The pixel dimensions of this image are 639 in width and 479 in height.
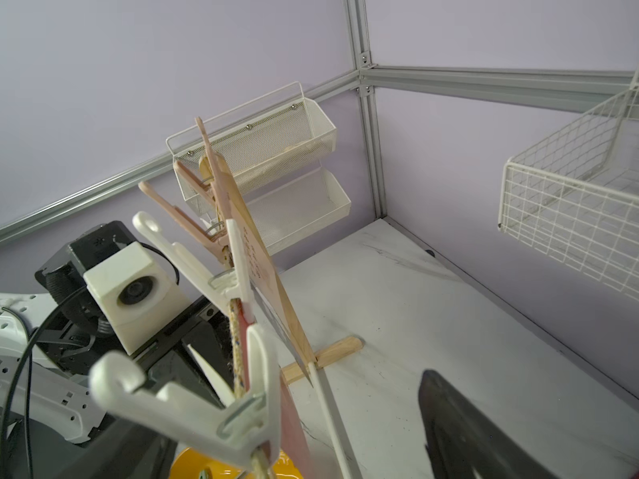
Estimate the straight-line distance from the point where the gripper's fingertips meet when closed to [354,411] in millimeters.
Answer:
469

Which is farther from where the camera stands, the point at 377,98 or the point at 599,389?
the point at 377,98

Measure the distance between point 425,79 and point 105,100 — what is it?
24.11 inches

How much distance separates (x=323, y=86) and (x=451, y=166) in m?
0.34

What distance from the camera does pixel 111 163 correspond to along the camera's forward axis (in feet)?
1.74

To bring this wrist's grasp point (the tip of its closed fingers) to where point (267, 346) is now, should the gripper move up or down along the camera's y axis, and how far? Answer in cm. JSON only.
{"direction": "up", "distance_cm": 1.8}

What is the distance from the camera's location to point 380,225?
85.3 centimetres

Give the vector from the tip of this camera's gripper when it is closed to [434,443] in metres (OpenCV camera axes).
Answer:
(0.044, 0.012, -0.005)

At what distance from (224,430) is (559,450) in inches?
21.12

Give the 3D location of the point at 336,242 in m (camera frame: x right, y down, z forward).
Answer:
(0.048, 0.009, 0.841)

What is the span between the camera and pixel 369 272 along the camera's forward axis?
2.372 ft

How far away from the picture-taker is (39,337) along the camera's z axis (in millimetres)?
241

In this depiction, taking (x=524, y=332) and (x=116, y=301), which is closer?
(x=116, y=301)

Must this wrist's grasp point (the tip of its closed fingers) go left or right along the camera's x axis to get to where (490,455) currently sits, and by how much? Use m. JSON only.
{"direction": "right", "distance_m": 0.046}

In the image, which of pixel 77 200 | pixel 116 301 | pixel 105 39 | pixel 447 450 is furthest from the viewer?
pixel 77 200

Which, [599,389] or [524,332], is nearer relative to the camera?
[599,389]

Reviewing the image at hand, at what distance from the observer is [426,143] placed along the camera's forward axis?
1.963 feet

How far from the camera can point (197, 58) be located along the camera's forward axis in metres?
0.51

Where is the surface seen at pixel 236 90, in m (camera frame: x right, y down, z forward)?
(-0.184, -0.304, 0.570)

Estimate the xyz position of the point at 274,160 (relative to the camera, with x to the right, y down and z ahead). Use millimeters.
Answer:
(-88, -144, 515)

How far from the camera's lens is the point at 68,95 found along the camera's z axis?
0.45 m

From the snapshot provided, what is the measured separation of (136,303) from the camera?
146 mm

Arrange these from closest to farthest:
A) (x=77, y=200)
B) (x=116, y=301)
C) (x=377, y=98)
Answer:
(x=116, y=301)
(x=77, y=200)
(x=377, y=98)

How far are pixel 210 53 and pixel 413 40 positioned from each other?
1.299ft

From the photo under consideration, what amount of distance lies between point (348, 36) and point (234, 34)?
26.2 cm

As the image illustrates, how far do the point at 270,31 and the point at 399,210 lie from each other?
54.3 centimetres

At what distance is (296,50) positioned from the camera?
1.925 ft
